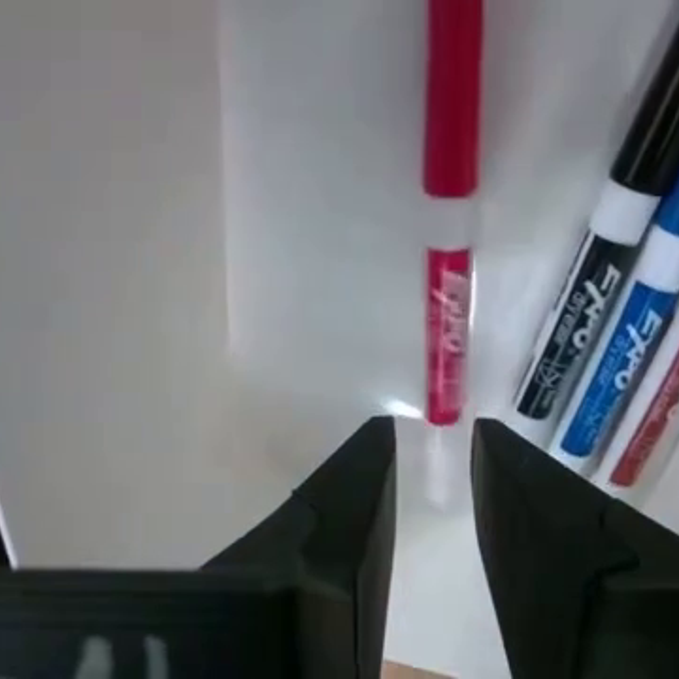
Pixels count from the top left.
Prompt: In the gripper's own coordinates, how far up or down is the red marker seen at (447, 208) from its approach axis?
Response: Up by 3.7 centimeters.

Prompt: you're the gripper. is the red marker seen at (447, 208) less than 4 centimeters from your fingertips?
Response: No.

